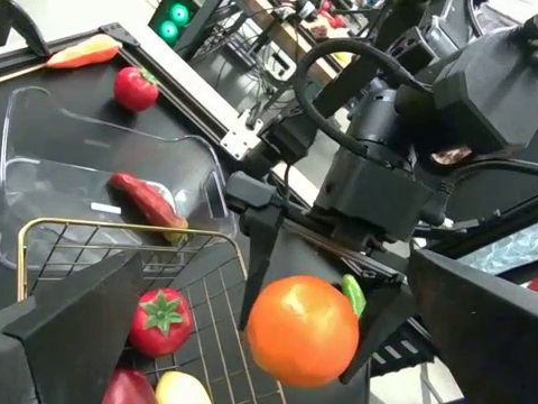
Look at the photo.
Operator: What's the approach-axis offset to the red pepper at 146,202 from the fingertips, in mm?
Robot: roughly 362 mm
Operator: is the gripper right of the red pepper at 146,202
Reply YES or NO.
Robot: YES
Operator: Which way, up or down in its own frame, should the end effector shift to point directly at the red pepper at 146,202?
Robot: down
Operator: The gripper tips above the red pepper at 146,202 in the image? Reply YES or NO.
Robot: NO
